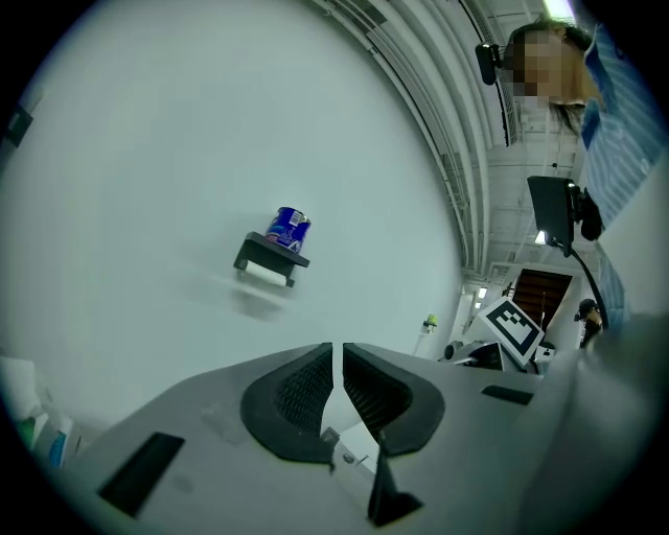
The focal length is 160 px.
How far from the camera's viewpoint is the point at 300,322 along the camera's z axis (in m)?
0.53

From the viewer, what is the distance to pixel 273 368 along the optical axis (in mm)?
70

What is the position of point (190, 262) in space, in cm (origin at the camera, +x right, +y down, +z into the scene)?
(-35.9, -1.0, 30.5)

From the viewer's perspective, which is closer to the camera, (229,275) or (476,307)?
(229,275)

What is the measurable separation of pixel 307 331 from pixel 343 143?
775mm

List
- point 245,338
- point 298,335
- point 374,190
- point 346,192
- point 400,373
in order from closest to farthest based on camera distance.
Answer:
point 400,373 < point 245,338 < point 298,335 < point 346,192 < point 374,190

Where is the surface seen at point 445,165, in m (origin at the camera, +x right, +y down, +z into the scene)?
(1.144, -1.071, 1.307)

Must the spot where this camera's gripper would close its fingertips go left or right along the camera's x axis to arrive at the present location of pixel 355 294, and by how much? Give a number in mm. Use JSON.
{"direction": "right", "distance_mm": 76}

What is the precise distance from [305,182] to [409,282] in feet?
3.14

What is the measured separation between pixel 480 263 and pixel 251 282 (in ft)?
12.49

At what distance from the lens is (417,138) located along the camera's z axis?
1065 millimetres

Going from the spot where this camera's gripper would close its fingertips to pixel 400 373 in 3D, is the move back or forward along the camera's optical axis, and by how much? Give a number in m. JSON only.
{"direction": "back", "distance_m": 0.045}

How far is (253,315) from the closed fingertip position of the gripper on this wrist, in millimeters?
412

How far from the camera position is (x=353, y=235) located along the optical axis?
658mm

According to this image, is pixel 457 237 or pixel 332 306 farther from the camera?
pixel 457 237

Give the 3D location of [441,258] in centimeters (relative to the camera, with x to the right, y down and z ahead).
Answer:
(121.6, -9.5, 165.2)

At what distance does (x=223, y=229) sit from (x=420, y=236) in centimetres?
125.0

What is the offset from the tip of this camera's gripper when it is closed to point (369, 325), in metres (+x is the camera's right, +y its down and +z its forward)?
(0.164, 0.263, 0.699)

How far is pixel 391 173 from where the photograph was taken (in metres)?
0.81

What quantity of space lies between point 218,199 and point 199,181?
70 millimetres

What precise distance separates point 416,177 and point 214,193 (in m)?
1.28

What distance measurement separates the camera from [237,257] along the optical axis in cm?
37.8

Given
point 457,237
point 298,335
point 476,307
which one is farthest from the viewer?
point 476,307

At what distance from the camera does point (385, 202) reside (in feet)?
2.59

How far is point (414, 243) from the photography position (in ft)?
3.56

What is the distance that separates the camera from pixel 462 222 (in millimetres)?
1893
